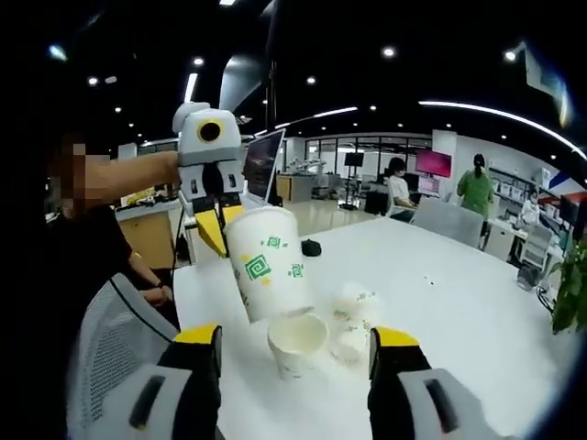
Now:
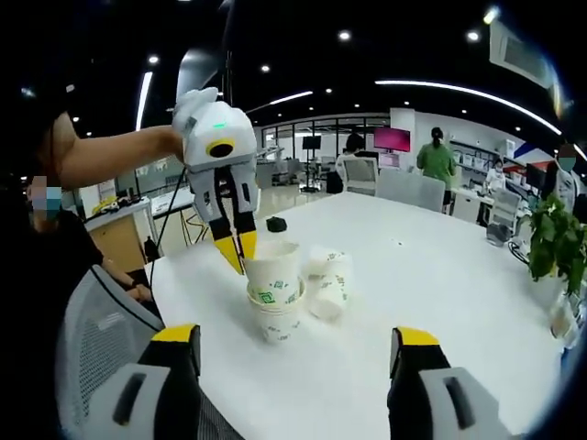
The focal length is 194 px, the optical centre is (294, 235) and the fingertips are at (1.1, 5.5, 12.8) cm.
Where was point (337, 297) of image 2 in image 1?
[360, 343]
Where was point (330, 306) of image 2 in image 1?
[352, 352]
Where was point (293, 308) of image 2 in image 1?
[313, 344]
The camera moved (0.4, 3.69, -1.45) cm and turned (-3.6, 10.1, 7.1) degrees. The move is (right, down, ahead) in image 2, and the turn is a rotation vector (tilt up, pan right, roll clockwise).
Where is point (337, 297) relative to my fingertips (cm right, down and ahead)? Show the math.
Match in image 1: (360, 343)
Lens distortion: too large to triangulate
Estimated depth ≈ 27.5 cm
Right of the camera ≈ 6.6 cm
Down from the camera ≈ 9.3 cm
Offset = (right, down, depth) − fingertips = (6.6, 9.3, 27.5) − (1.1, 5.5, 12.8) = (5.5, 3.8, 14.7) cm
Would the fingertips close on that exact spot? no
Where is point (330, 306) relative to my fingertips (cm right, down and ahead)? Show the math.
Match in image 1: (352, 352)
Lens distortion: too large to triangulate
Estimated depth ≈ 27.5 cm
Right of the camera ≈ 5.5 cm
Down from the camera ≈ 10.7 cm
Offset = (right, down, depth) − fingertips = (5.5, 10.7, 27.5) − (1.1, 5.5, 12.8) = (4.4, 5.2, 14.7) cm
Would the fingertips close on that exact spot? no
